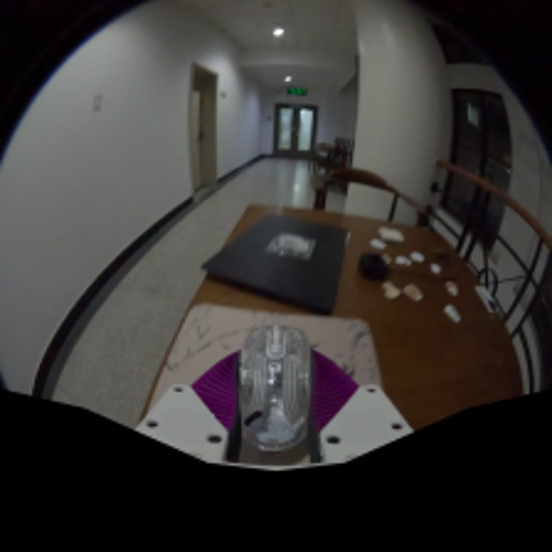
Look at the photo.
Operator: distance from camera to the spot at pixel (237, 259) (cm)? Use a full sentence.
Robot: Looking through the camera, the spot at pixel (237, 259) is about 39.0 centimetres away.
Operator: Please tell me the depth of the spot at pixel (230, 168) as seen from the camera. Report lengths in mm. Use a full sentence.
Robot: Looking through the camera, the spot at pixel (230, 168) is about 4116 millimetres away.
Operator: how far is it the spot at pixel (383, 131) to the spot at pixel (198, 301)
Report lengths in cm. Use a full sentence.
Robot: A straight line from the spot at pixel (383, 131) to the spot at pixel (198, 301) would be 164.2 centimetres long.
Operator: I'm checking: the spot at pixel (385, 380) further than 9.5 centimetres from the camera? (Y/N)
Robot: Y
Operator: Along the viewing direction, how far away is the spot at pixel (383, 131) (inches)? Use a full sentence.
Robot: The spot at pixel (383, 131) appears at a camera distance of 45.6 inches.
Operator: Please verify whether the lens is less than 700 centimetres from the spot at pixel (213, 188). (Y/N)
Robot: Y
